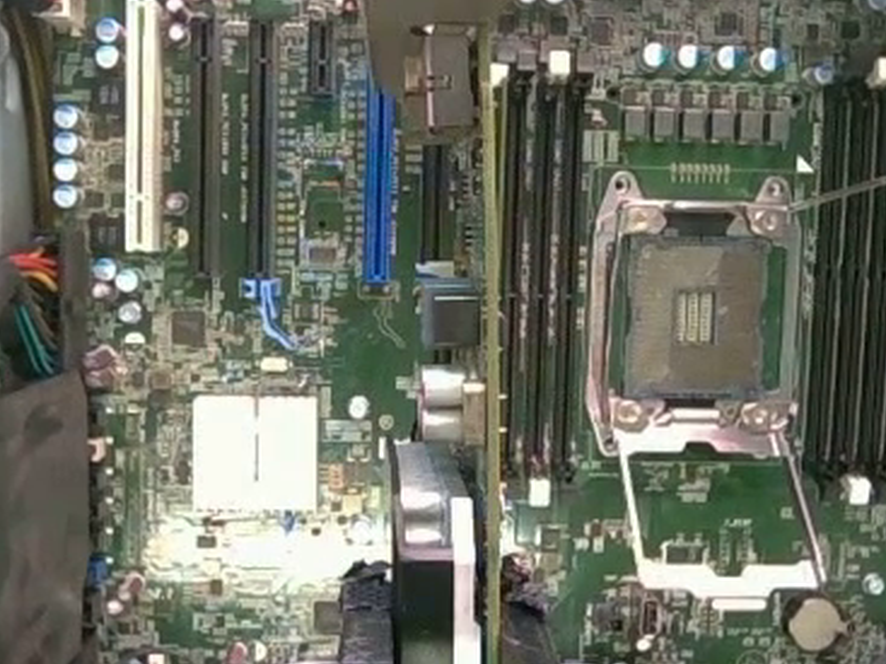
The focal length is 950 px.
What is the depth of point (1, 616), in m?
0.253
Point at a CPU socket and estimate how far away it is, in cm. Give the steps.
Pixel: (694, 281)
Edges: (689, 445), (696, 201)
Span in pixels = √((696 − 689)² + (445 − 201)²) = 244 px
True span ≈ 8.7 cm
Depth = focal length × true span / span in pixels = 950 × 8.7 / 244 = 33.9 cm
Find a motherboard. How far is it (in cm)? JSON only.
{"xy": [710, 66], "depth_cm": 33.8}
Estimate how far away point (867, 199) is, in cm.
34.1
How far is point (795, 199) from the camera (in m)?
0.343
